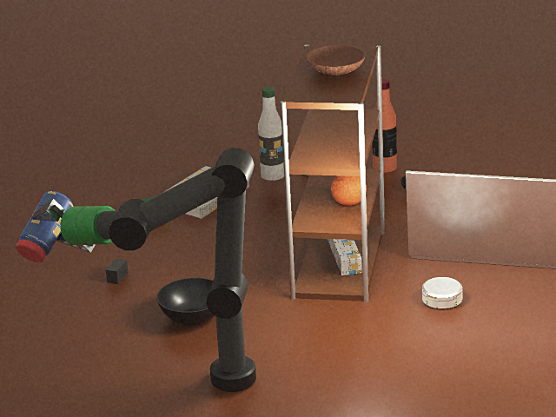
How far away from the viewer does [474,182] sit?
11.329 feet

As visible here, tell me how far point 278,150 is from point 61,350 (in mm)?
890

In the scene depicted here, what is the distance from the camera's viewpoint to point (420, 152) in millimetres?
4096

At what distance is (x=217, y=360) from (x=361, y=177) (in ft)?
1.565

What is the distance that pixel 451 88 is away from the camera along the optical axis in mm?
4458

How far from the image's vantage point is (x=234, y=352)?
123.49 inches

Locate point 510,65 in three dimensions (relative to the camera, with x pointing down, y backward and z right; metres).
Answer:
(-0.405, -4.583, 0.658)

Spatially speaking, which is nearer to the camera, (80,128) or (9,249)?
(9,249)

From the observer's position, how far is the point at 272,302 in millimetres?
3459

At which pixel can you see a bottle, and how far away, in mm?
(270, 138), 3942 mm

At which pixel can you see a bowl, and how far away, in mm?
[186,301], 3456 mm

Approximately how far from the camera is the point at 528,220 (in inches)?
136.80

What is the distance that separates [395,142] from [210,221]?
519 millimetres

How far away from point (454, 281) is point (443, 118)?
3.070ft

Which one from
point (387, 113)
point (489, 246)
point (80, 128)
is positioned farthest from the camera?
point (80, 128)

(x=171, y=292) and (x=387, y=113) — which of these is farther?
(x=387, y=113)

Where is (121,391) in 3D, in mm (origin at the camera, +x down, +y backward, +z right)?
(359, -3179, -308)

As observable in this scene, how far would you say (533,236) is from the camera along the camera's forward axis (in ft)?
11.465

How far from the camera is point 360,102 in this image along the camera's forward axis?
3.246 meters
